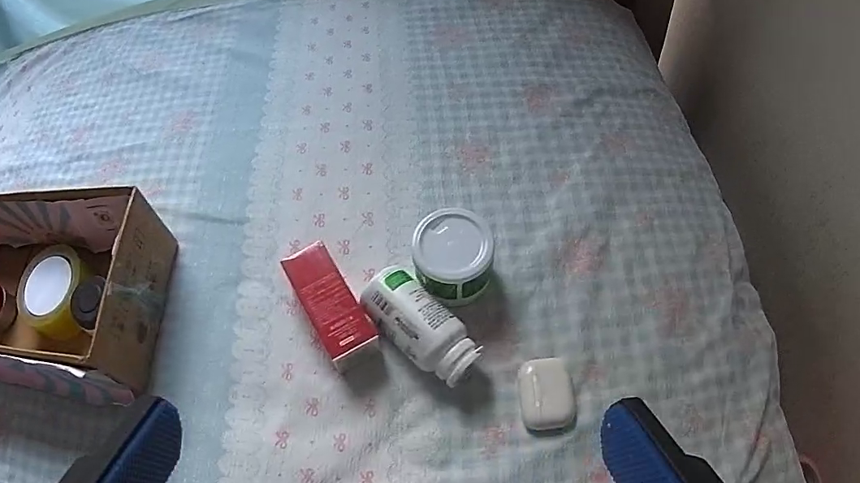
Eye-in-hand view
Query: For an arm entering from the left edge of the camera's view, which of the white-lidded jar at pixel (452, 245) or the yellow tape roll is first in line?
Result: the yellow tape roll
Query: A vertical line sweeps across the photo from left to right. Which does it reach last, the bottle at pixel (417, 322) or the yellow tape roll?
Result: the bottle
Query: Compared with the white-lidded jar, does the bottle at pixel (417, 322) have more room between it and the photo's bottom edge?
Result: no
